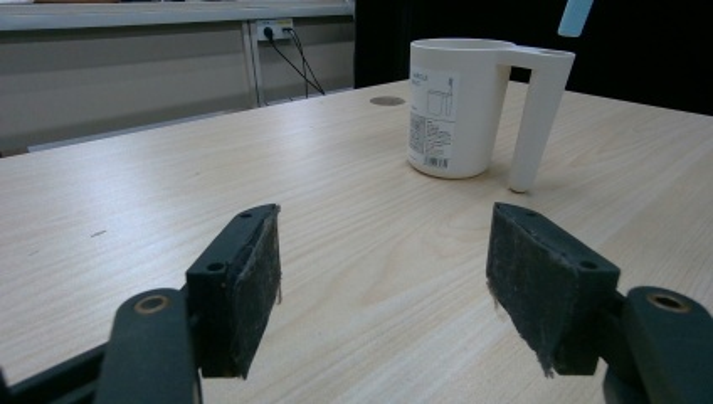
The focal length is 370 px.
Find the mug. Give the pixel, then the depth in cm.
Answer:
[453, 108], 26.0 cm

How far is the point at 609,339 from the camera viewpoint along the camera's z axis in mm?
64

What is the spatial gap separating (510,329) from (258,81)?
1644 millimetres

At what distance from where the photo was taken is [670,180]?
11.57 inches

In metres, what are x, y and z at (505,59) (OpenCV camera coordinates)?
(0.098, -0.094, 0.240)

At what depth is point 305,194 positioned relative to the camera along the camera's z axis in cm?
27.4

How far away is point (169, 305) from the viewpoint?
0.214ft

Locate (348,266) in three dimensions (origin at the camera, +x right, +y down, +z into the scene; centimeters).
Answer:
(-0.4, 3.5, 20.1)

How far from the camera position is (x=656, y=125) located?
416 millimetres

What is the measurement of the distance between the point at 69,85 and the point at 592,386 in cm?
161.5

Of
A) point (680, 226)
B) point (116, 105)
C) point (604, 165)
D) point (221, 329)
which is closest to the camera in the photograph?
point (221, 329)

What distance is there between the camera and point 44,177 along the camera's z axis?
11.78 inches

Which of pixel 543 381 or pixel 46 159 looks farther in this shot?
pixel 46 159

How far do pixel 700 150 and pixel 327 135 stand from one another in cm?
36.6

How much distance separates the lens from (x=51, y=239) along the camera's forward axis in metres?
0.222

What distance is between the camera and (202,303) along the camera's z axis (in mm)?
68

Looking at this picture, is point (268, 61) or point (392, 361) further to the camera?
point (268, 61)

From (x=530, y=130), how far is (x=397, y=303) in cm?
15.5
